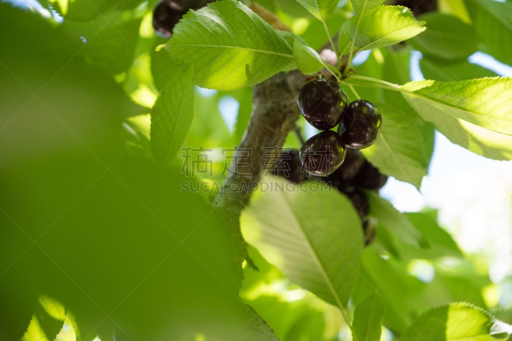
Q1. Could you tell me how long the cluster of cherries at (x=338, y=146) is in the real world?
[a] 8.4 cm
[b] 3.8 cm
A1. [a] 8.4 cm

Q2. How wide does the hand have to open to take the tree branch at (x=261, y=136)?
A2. 2.3 cm

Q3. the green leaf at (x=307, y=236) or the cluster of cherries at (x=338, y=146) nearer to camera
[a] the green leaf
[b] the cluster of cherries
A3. [a] the green leaf

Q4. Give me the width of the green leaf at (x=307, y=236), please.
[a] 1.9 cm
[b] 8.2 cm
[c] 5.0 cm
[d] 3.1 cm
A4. [c] 5.0 cm

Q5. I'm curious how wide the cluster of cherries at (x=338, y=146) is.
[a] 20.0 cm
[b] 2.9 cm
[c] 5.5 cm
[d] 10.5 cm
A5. [c] 5.5 cm

